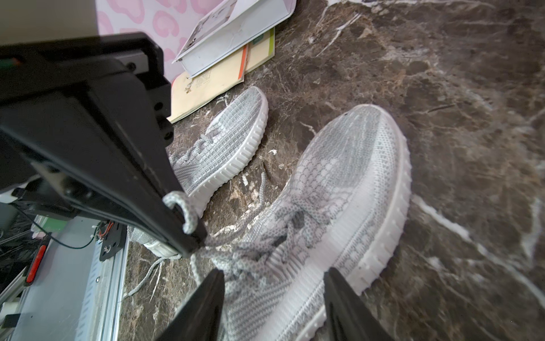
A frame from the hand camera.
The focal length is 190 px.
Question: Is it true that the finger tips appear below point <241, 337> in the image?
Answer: No.

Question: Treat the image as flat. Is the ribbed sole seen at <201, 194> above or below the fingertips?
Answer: The ribbed sole seen at <201, 194> appears above the fingertips in the image.

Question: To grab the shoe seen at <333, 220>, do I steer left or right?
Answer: That's right.

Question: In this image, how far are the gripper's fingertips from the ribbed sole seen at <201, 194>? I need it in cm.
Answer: It measures 17.9 centimeters.

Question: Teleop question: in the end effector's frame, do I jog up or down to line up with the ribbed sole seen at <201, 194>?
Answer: Go down.

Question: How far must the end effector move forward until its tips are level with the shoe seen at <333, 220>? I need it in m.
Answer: Estimated 0.042 meters.

